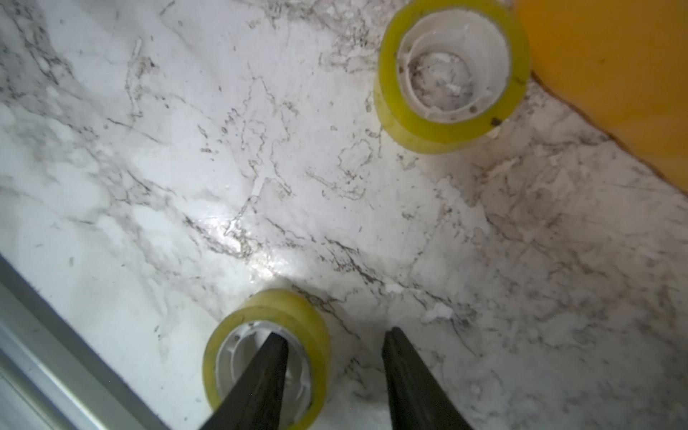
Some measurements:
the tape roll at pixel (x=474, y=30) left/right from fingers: right by 2 inches
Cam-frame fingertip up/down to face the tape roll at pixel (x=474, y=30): up
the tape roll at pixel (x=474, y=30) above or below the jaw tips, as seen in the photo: above
